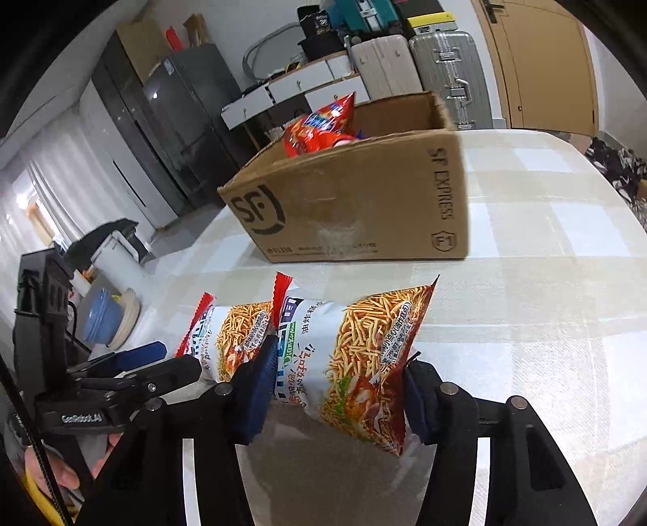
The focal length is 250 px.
Can you tell me whether the point at [280, 102] or the point at [534, 227] is closer to the camera?

the point at [534, 227]

Which is nearer to the camera, would you say: the point at [354, 370] or the point at [168, 177]?

the point at [354, 370]

Report the depth value at the point at [349, 365]. Report lengths in centimeters.

9.5 cm

When you look at this photo, can you tell me which of the two, the point at [383, 87] or the point at [402, 460], is positioned farther away from the camera that took it?

the point at [383, 87]

